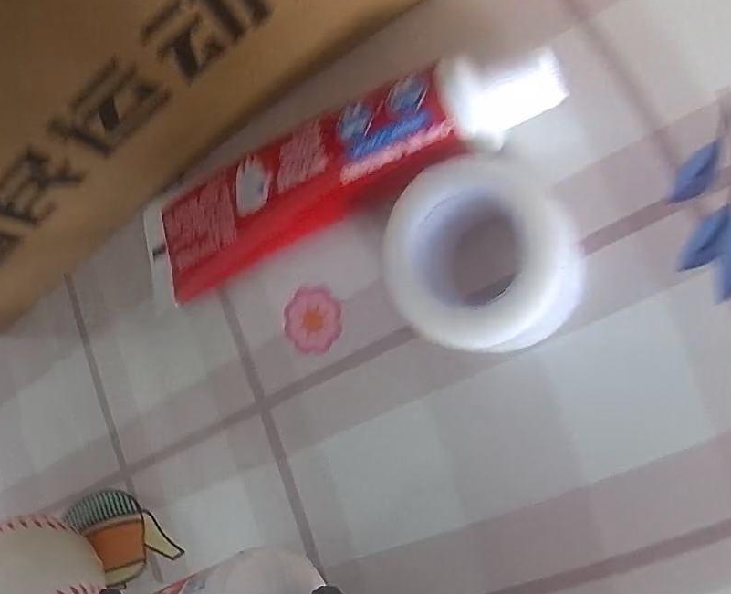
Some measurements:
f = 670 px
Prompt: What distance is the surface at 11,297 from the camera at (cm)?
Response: 25.5 centimetres

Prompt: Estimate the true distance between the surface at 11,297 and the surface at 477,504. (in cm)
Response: 20.1 centimetres

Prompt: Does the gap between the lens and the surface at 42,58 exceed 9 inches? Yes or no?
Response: no

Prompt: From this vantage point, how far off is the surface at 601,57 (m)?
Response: 0.170 metres

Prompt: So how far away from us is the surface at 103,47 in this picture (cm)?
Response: 15.3 centimetres

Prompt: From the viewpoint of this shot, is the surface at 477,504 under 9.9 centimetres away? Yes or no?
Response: no

